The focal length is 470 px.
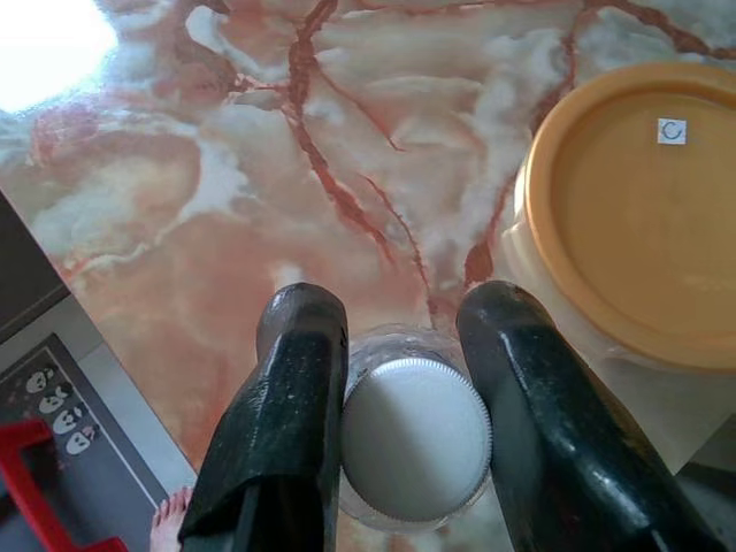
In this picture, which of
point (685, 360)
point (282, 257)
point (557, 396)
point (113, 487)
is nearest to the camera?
point (557, 396)

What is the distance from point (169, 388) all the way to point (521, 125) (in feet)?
0.729

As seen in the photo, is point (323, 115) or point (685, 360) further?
point (323, 115)

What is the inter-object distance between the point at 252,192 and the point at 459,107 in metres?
0.120

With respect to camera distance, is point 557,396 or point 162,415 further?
point 162,415

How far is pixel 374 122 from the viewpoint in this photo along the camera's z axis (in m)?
0.255

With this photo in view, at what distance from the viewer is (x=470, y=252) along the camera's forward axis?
0.234 meters

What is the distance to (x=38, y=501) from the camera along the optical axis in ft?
2.690

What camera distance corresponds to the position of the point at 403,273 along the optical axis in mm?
231

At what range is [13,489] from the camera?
2.633 ft

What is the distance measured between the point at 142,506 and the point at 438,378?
102.6cm

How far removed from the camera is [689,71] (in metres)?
0.191

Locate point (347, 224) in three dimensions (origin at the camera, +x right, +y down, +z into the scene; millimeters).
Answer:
(-14, -24, 238)

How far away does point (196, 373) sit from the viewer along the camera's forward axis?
219 millimetres

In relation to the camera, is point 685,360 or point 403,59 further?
point 403,59

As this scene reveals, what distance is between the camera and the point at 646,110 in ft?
0.639

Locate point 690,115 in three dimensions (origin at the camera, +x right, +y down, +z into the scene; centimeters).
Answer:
(13.1, -6.6, 19.6)

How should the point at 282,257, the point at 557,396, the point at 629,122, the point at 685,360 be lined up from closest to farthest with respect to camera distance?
the point at 557,396, the point at 685,360, the point at 629,122, the point at 282,257

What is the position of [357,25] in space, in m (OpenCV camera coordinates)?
(-0.011, -0.144, 0.273)

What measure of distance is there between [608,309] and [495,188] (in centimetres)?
9.5

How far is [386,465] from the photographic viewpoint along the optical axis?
77 mm

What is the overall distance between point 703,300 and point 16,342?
3.967ft

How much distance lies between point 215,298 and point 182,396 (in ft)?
0.157
